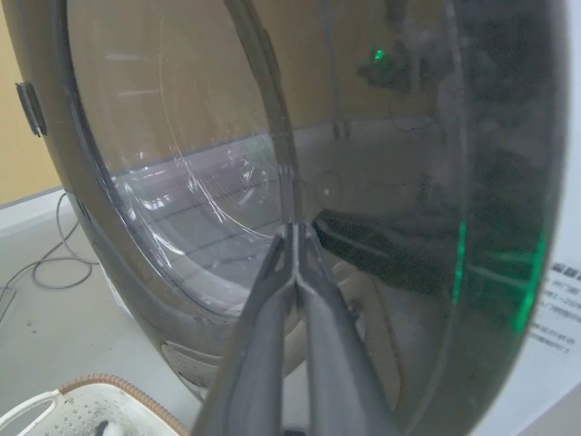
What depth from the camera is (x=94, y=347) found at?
595mm

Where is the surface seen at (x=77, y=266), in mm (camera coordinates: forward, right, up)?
(778, -568, -131)

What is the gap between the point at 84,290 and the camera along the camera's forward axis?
712 mm

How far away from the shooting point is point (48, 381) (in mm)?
532

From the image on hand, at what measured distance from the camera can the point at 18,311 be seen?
0.650 m

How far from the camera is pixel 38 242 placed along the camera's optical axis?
84.3cm

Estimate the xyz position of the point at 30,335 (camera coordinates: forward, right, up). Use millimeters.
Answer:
(606, -552, -249)

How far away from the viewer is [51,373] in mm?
545

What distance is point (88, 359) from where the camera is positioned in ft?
1.881

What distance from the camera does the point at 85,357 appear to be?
22.72 inches

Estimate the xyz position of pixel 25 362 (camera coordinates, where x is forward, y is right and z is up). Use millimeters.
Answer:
(557, -521, -284)

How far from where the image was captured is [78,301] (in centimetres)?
68.7
